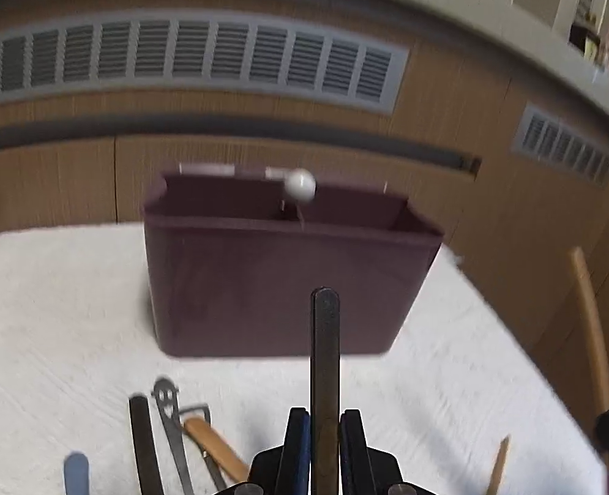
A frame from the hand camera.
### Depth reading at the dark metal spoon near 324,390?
0.119 m

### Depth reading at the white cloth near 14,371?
0.190 m

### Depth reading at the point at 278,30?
0.325 m

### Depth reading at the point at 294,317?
0.235 m

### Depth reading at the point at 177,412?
0.199 m

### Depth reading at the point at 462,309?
0.351 m

